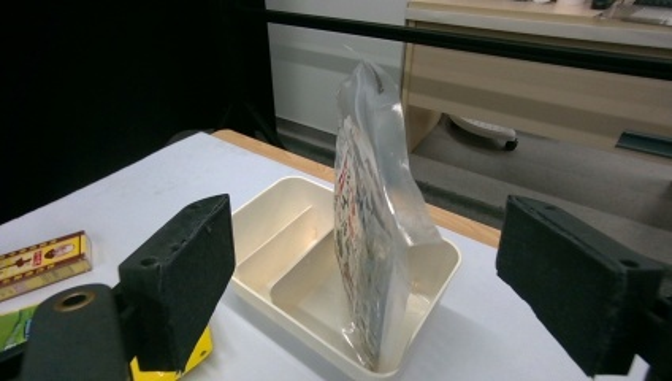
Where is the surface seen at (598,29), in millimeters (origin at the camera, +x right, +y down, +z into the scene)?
(764, -468, 987)

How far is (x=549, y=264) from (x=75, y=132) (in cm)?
165.6

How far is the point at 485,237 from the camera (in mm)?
496

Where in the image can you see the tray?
(276, 230)

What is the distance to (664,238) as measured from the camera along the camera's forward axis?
127.9 cm

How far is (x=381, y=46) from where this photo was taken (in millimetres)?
1419

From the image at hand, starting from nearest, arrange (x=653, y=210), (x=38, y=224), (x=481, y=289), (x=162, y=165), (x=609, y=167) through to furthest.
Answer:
(x=481, y=289)
(x=38, y=224)
(x=162, y=165)
(x=653, y=210)
(x=609, y=167)

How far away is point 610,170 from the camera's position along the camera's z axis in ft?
5.355

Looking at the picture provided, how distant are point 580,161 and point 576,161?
0.077ft

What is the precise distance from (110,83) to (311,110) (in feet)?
2.929

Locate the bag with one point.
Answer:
(373, 230)

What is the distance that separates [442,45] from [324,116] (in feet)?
2.860

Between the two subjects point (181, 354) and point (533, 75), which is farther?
point (533, 75)

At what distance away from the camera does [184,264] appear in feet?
0.226

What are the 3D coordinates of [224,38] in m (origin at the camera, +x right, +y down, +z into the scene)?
(-0.465, -0.643, 1.447)

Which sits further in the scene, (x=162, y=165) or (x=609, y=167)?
(x=609, y=167)

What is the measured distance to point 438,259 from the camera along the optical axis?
1.173ft

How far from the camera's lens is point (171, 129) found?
165.2 centimetres

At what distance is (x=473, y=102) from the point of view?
4.452 feet
